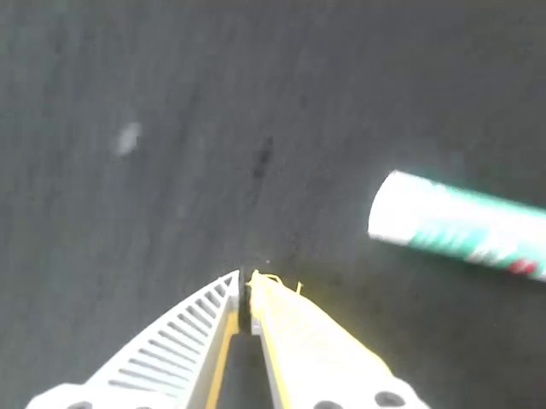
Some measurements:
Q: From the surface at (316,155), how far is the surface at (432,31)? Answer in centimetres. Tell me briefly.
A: Between the surface at (316,155) and the surface at (432,31), the distance is 7.8 cm.
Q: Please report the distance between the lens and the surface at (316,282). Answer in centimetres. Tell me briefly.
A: Seen from the camera, the surface at (316,282) lies at a depth of 15.7 cm.
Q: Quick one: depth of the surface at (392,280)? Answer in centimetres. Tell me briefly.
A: The surface at (392,280) has a depth from the camera of 15.8 cm.
